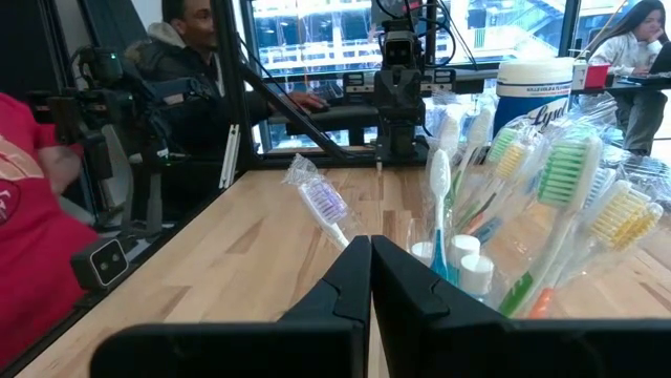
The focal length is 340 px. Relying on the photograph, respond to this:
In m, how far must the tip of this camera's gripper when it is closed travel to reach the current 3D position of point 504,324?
0.07

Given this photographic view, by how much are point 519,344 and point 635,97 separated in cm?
320.6

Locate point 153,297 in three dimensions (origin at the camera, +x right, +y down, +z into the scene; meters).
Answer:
(-0.206, 0.118, 0.368)

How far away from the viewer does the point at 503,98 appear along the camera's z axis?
1.786ft

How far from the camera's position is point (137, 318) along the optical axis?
341 millimetres

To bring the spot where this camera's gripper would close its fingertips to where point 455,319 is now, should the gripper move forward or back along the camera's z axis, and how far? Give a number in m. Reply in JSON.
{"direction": "back", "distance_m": 0.052}

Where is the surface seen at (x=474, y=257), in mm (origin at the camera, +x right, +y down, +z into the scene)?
(93, 48, 238)

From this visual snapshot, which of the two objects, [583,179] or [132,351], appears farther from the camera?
[583,179]

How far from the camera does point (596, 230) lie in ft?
0.57

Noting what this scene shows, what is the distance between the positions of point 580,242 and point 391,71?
0.41 m

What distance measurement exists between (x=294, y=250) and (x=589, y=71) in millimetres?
2379

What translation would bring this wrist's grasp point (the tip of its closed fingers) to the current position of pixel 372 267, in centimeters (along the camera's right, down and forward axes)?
(-0.3, 0.2, -2.1)

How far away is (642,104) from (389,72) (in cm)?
280.7

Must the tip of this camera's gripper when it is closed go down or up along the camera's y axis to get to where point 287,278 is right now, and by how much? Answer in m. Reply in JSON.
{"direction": "down", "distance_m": 0.083}

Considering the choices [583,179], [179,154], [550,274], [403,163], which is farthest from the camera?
[179,154]

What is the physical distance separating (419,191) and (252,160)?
0.41m

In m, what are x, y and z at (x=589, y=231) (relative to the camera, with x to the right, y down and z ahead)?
(0.129, 0.022, 0.176)

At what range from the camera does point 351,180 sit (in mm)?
646

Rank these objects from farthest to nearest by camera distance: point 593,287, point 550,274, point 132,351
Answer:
point 593,287, point 550,274, point 132,351

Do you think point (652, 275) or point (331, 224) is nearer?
point (331, 224)

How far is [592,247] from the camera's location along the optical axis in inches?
6.98

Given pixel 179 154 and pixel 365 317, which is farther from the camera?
pixel 179 154

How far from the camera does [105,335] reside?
1.055 feet

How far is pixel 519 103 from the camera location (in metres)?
0.53

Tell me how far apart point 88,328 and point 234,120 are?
514mm

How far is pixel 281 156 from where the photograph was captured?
2.617 ft

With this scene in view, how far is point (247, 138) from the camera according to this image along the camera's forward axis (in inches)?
30.55
